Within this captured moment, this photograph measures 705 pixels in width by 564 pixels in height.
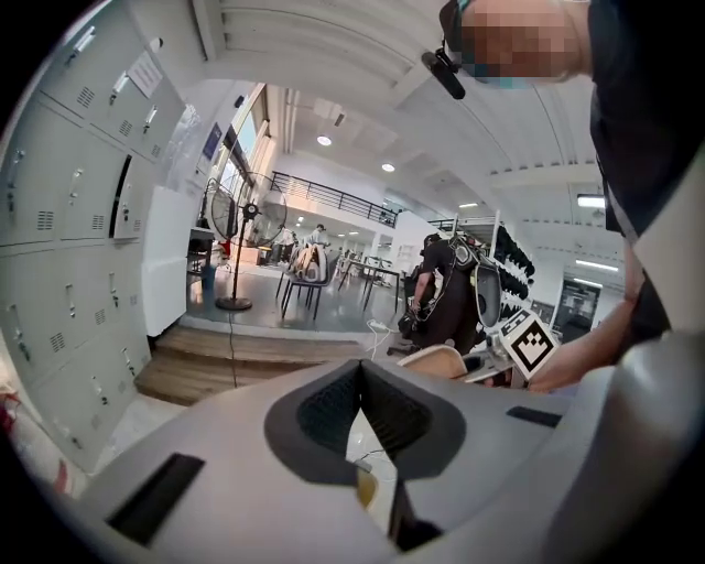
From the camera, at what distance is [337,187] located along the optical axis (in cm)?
627.7

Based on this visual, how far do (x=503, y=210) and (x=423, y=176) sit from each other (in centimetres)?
450.5

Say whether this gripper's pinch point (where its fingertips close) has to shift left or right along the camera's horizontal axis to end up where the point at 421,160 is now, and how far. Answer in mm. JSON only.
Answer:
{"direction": "right", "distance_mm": 2292}

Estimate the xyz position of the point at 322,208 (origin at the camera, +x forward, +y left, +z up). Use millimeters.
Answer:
(6268, 1370, 2818)

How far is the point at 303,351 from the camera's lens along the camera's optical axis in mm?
1335

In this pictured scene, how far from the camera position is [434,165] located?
5.00m

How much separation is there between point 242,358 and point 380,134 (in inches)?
245.67

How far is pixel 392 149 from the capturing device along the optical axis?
187.76 inches

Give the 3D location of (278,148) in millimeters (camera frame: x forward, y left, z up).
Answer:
(4780, 2848, 4773)

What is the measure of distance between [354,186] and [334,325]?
21.066ft

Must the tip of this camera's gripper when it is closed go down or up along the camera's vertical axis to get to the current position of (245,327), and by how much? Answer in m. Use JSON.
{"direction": "down", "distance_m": 0.385}

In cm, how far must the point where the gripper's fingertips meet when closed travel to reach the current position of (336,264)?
175.7

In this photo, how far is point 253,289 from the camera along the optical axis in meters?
2.29

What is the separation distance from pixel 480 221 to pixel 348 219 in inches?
219.55

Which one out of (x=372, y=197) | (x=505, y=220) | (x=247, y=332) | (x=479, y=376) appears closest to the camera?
(x=479, y=376)

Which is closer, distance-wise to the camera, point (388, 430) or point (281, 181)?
point (388, 430)

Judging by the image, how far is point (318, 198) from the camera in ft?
20.24

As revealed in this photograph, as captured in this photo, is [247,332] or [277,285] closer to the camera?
[247,332]

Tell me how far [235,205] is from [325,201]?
4.42 meters

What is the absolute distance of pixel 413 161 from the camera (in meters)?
5.14

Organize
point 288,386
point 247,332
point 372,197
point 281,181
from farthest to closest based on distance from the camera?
point 372,197 > point 281,181 > point 247,332 > point 288,386

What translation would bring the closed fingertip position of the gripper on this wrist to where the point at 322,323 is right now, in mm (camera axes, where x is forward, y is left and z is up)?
(1693, 392, -442)

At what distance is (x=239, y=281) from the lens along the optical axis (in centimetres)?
245.6

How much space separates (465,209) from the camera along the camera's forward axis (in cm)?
624.9

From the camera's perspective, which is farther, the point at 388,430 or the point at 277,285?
the point at 277,285

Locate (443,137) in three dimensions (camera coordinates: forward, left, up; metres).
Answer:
(1.510, -1.054, 1.728)

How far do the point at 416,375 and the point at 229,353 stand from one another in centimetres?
145.0
